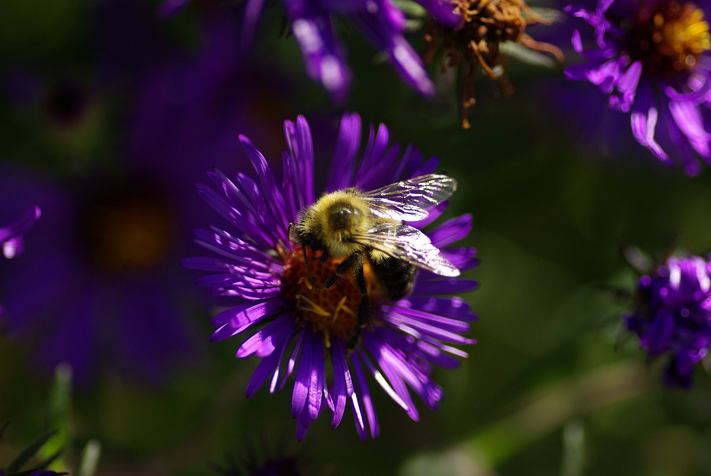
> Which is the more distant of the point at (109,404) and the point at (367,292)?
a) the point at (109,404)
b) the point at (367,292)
a
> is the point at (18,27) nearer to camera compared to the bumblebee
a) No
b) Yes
a
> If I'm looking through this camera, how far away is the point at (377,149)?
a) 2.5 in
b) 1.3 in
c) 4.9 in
c
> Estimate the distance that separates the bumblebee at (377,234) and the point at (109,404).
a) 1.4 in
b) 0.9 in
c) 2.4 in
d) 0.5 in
c
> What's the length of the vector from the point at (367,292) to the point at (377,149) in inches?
0.6 in
